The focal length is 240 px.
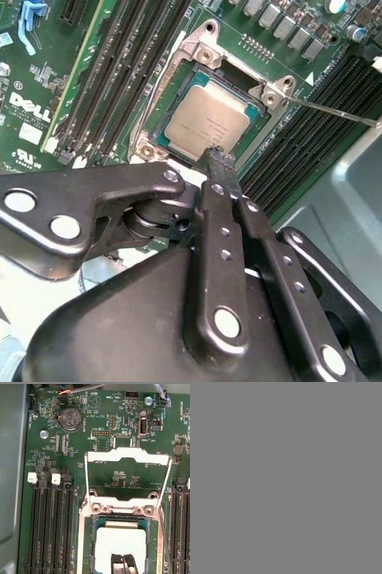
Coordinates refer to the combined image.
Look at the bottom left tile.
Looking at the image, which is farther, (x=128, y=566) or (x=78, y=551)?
(x=78, y=551)

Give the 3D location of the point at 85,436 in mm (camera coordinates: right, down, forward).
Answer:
(-8, -39, 219)

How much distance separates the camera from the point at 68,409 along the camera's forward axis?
0.215 meters

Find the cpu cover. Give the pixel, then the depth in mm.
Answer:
[127,455], 163 mm

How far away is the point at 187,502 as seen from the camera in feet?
0.682

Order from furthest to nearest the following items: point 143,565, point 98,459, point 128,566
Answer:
point 143,565 → point 98,459 → point 128,566

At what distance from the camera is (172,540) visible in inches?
8.32

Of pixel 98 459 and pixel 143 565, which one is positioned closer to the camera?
pixel 98 459

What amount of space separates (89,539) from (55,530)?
0.032 m

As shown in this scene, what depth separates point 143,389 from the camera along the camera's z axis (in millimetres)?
229

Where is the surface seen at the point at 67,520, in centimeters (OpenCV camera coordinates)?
(-2.4, 3.7, 21.8)

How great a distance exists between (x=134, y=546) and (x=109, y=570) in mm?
30

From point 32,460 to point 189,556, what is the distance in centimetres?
16.4

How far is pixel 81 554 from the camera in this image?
0.217 m

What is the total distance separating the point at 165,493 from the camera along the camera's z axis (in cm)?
21.4

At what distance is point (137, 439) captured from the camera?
0.708 feet

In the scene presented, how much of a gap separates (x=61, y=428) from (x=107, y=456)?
0.247 feet

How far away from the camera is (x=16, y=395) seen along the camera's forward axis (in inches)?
7.94
